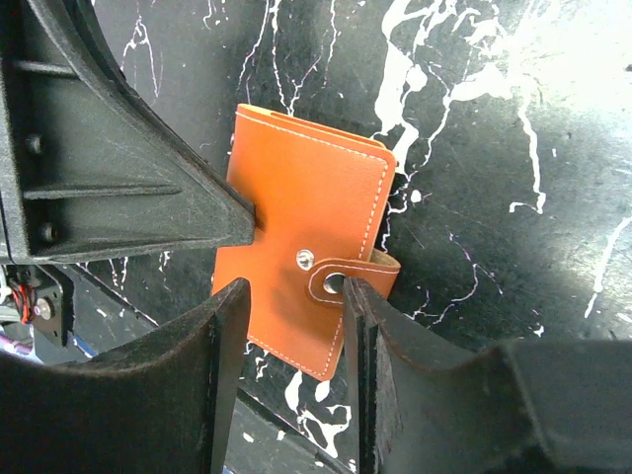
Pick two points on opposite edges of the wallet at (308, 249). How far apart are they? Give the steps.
Physical span: about 10.7 cm
Endpoints: (291, 364), (328, 128)
Span in the image = sqrt((328 - 291)^2 + (364 - 128)^2) = 239 px
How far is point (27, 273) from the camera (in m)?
0.329
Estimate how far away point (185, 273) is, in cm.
23.2
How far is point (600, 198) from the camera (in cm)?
12.2
